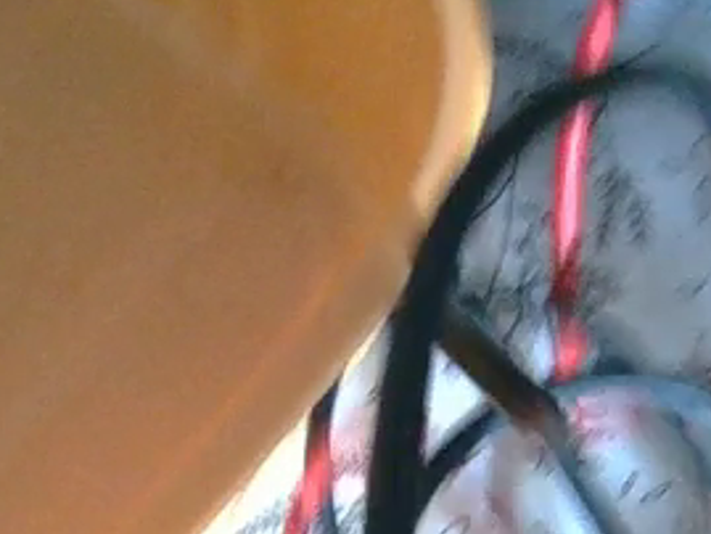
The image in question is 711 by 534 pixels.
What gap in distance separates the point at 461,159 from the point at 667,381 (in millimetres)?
76

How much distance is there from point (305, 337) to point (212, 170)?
3.8cm

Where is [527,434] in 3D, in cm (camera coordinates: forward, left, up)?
(17.2, -2.9, -2.8)

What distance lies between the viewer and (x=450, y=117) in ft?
0.395

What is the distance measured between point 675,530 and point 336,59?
0.094 metres

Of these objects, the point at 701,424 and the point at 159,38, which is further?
the point at 159,38

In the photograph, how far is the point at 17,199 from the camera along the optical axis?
0.620 ft

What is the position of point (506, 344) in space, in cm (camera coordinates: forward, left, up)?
(17.9, -2.6, -1.4)

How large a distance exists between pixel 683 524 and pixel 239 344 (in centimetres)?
7.9

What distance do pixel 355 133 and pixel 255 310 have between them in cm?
3.5

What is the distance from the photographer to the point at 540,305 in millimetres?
181

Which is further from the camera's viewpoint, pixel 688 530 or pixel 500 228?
pixel 500 228

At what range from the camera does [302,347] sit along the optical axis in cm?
17.3

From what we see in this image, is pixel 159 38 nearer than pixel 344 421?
No

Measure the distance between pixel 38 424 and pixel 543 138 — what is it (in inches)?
4.10

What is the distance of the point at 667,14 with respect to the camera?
20.5 centimetres

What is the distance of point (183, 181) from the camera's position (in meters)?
0.189

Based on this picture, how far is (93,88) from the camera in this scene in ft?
0.647

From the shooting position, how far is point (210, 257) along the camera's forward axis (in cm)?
18.3

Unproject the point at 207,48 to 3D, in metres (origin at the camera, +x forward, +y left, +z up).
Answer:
(0.196, 0.028, 0.041)

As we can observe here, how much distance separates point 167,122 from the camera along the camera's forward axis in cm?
19.4
